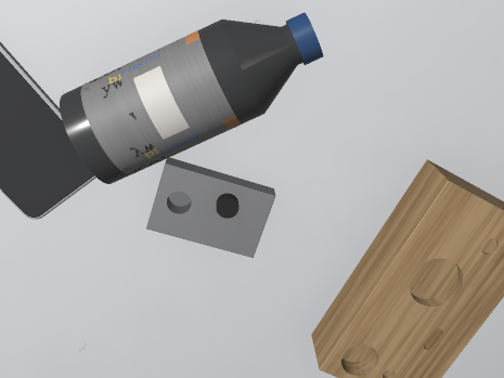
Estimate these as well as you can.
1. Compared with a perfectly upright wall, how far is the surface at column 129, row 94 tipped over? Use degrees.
56
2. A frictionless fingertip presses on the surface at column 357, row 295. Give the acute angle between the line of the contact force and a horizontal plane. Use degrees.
0
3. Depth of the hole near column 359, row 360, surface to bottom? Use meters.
0.017
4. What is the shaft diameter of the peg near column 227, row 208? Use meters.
0.016
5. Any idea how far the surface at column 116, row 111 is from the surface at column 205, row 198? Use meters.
0.101
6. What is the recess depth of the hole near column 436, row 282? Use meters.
0.011
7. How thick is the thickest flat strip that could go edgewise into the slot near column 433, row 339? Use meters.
0.008
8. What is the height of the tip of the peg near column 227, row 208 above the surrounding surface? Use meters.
0.009
